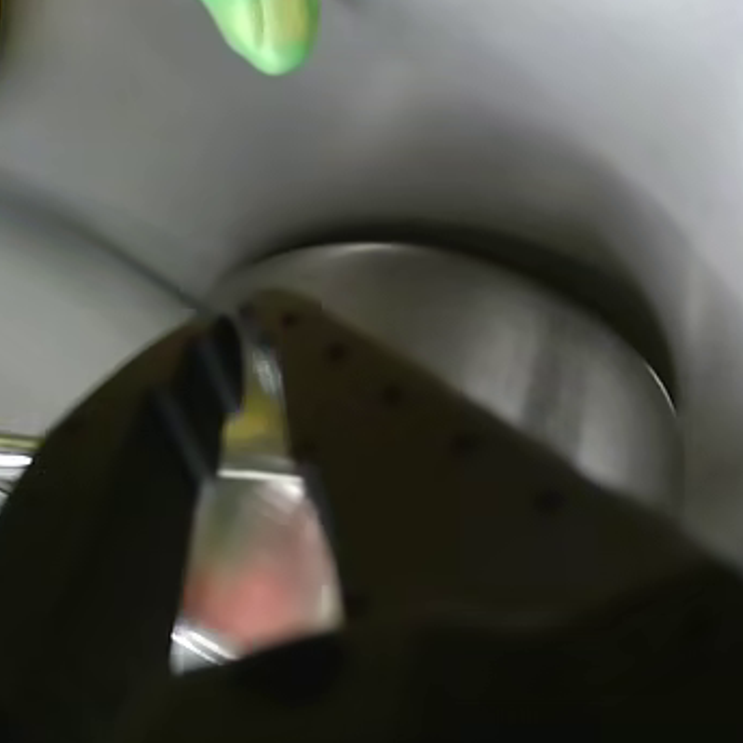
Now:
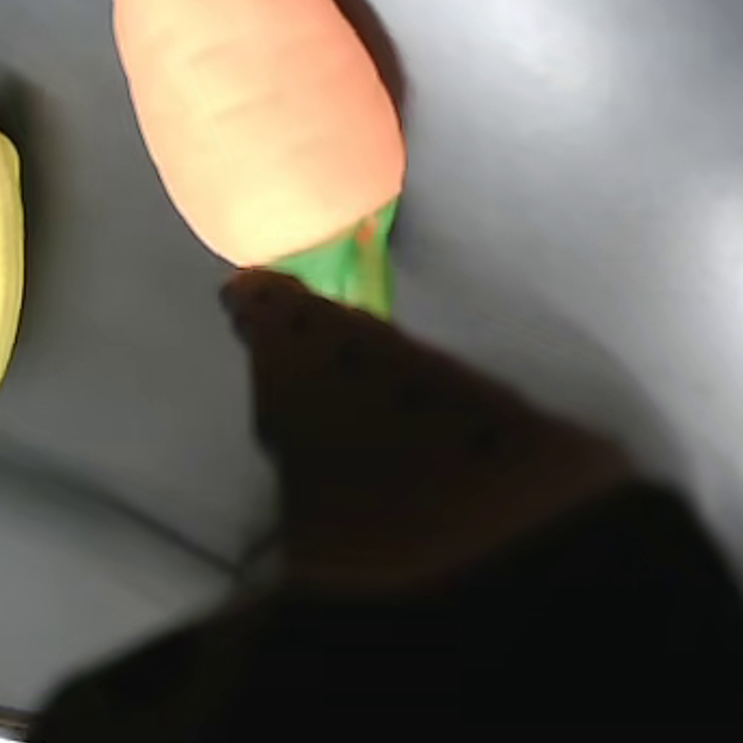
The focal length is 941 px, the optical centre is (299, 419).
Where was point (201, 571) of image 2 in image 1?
[167, 304]
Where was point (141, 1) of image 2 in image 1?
out of view
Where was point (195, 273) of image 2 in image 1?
[155, 0]
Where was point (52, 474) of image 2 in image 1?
[33, 202]
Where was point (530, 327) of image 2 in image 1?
[474, 64]
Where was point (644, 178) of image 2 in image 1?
out of view
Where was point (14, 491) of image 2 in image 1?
out of view
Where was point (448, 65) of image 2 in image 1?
out of view
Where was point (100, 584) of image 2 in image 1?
[80, 319]
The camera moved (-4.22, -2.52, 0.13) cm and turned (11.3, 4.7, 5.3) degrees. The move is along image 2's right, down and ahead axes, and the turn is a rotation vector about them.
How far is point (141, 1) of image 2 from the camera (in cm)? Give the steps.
In image 1: out of view, so can't triangulate
Depth ≈ 17.3 cm
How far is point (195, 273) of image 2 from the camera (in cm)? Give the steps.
In image 1: (155, 0)
Lens distortion: too large to triangulate
Depth ≈ 25.7 cm
